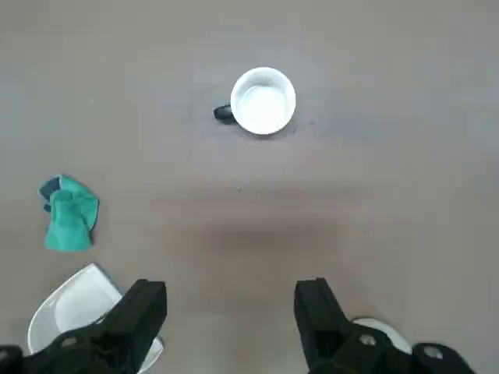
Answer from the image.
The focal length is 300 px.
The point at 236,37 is 0 cm above the table.
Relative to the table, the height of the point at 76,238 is 3 cm.
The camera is 54 cm above the table.
